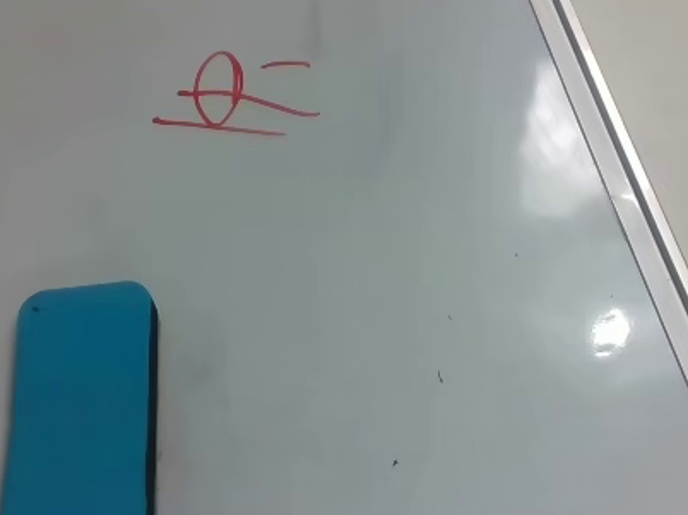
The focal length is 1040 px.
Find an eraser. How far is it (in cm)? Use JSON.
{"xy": [79, 433], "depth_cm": 37.3}
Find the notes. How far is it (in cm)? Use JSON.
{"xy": [233, 94], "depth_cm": 48.7}
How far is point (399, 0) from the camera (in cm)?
52.0
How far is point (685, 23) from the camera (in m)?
0.496
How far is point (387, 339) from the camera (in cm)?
40.3
